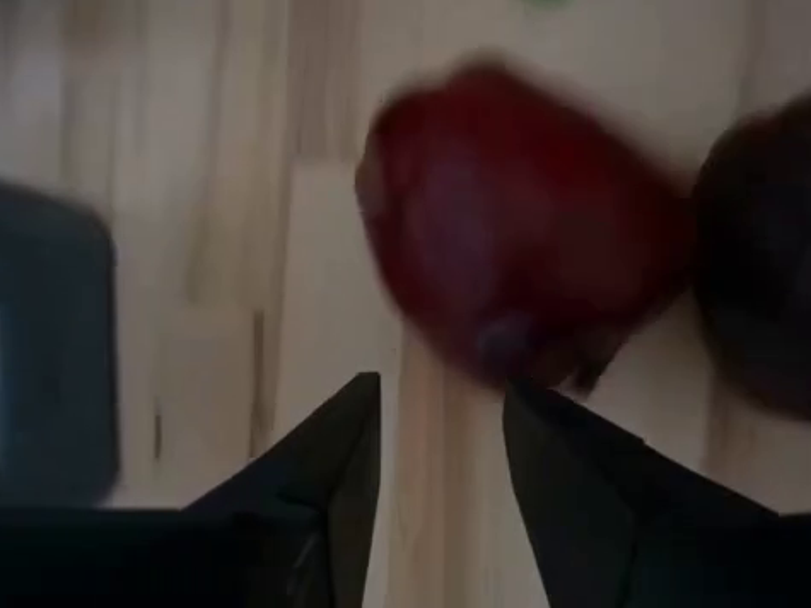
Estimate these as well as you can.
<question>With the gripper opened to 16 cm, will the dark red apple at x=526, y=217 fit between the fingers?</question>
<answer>Yep</answer>
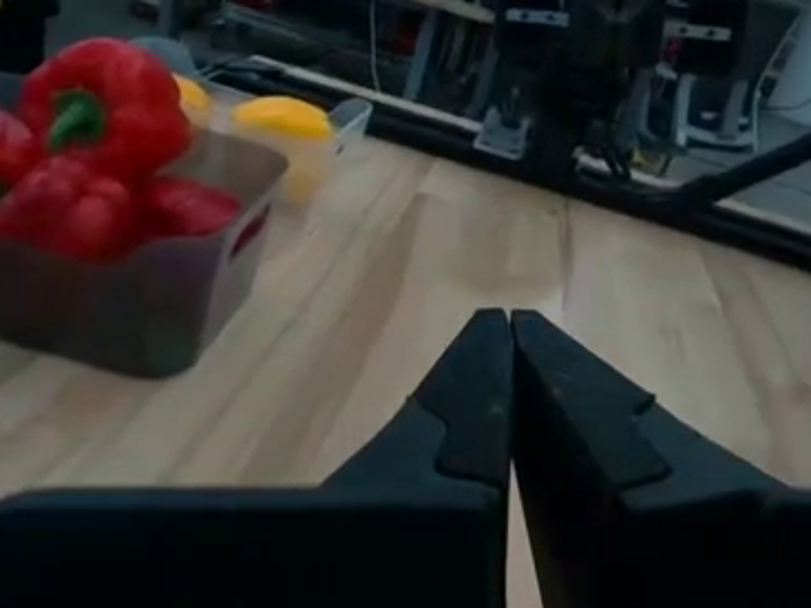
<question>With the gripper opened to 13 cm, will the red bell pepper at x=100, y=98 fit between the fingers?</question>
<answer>Yep</answer>
